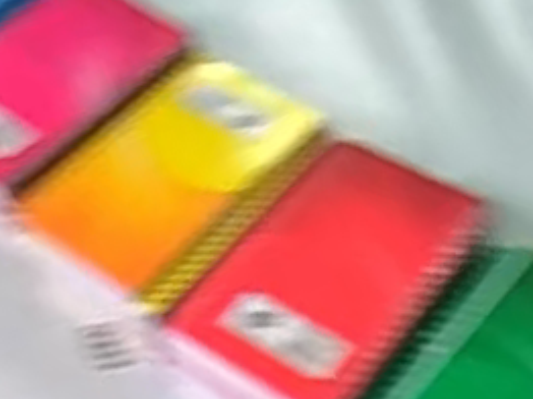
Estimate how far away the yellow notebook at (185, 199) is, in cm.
60.0
